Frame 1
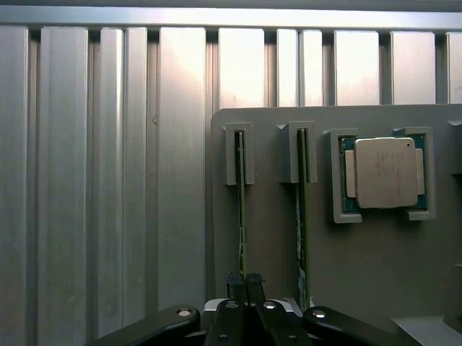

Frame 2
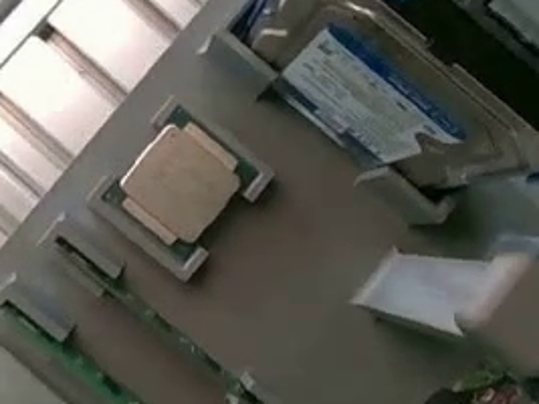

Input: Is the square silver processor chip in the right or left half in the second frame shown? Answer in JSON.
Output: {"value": "left"}
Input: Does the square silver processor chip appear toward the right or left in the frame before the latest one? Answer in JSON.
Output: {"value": "right"}
